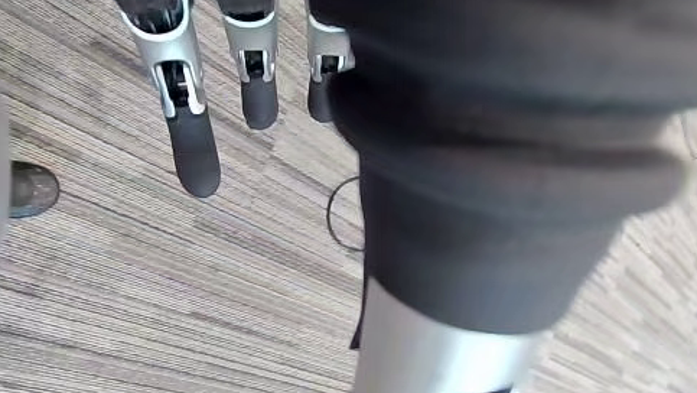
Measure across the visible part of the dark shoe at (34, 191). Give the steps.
True size: about 6.0 cm
Endpoints: (33, 215), (36, 165)
Apparent size = sqrt((36 - 33)^2 + (215 - 165)^2) = 50 px
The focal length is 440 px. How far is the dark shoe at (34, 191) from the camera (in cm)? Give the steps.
Depth = focal length * true size / apparent size = 440 * 6.0 / 50 = 52.8 cm
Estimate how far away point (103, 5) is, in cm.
56.6
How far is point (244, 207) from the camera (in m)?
0.688
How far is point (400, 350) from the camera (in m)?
0.079
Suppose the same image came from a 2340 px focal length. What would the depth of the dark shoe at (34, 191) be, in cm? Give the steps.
Depth = focal length * true size / apparent size = 2340 * 6.0 / 50 = 280.8 cm
